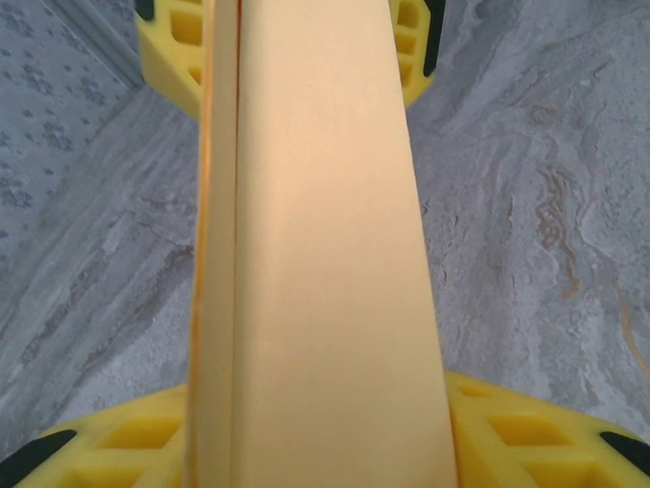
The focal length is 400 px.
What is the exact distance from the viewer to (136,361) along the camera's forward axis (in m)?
0.28

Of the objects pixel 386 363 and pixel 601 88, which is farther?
pixel 601 88

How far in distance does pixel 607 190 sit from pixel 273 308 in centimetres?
19.4

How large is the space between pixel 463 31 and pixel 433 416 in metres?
0.34

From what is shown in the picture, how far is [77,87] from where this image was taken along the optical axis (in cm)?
65.2

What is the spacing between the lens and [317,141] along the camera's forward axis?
7.8 cm

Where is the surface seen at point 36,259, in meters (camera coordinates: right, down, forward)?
(-0.348, 0.018, 0.466)

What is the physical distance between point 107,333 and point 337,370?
313mm

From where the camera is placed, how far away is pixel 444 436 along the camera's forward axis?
0.06m

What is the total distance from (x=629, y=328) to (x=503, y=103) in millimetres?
160

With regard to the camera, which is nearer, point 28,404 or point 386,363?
point 386,363

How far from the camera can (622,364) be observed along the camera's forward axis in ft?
0.49

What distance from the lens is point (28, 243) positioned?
19.85 inches

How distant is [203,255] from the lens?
5.8 cm

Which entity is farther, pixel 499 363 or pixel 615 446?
pixel 499 363

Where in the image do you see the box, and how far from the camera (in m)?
(325,254), 0.069 m

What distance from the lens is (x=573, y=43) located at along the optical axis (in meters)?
0.26

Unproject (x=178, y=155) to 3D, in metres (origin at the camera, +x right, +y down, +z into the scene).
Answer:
(-0.169, -0.100, 0.442)
